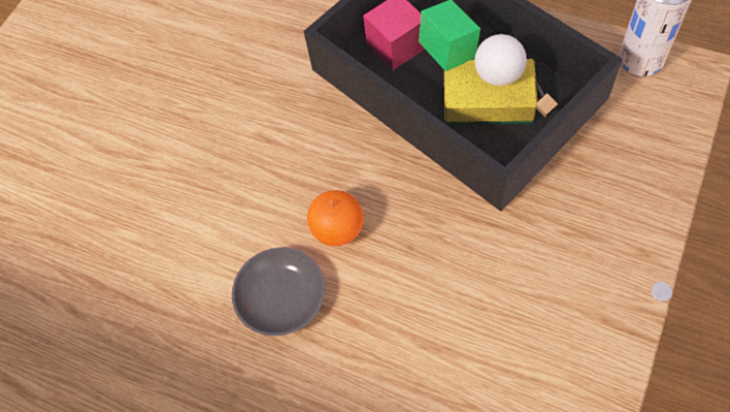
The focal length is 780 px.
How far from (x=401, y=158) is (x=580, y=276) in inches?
9.43

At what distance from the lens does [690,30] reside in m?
1.893

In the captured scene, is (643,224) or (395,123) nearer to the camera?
(643,224)

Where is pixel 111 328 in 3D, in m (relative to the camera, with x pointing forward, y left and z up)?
(0.834, 0.272, -0.131)

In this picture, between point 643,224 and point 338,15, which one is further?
point 338,15

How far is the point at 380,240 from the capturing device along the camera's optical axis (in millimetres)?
856

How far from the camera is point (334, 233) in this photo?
0.815 meters

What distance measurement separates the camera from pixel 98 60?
100.3cm

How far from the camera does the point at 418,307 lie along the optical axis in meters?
0.817

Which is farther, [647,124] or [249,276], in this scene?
[647,124]

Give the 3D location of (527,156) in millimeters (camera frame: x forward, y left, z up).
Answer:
(804, -168, 51)

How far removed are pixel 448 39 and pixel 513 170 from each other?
0.172 m

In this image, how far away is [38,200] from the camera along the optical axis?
914mm

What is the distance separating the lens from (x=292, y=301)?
82.7 cm

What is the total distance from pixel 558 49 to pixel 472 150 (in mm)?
192

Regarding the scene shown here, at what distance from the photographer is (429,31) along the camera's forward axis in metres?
0.892

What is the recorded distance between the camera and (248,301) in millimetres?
827

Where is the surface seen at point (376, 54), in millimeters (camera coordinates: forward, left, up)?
(969, -14, 189)

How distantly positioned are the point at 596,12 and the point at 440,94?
3.851 feet

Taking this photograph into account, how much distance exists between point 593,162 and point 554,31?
0.156m

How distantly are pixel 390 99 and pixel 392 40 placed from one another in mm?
90
